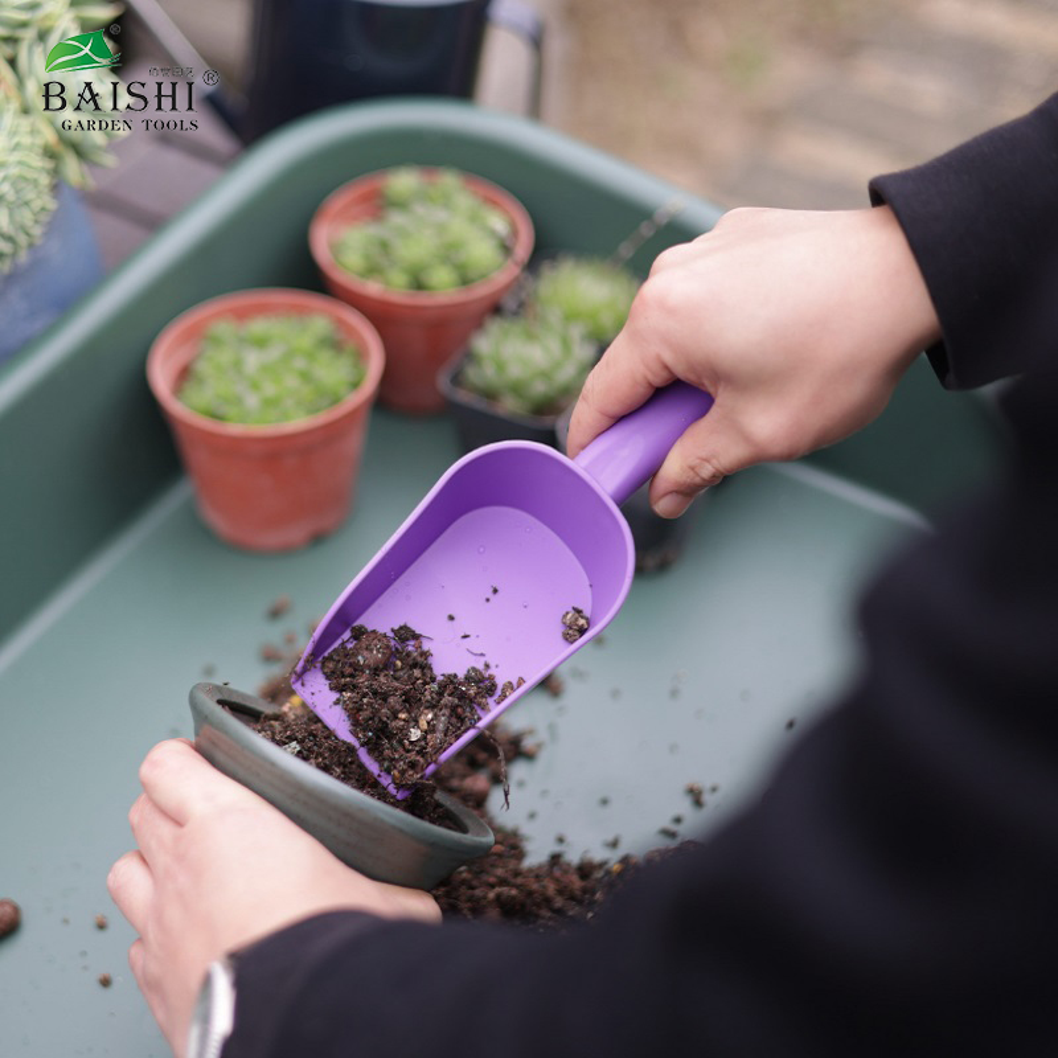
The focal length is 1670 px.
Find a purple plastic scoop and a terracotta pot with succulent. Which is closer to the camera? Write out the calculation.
Purple plastic scoop: at (507, 557), depth ~ 51.0 cm
Terracotta pot with succulent: at (269, 410), depth ~ 61.7 cm
Comparison: 51.0 < 61.7
Answer: purple plastic scoop
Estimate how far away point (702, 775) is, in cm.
59.1
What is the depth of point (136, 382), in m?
0.631
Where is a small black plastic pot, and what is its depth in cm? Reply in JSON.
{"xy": [331, 798], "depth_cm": 43.3}
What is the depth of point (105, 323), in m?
0.606
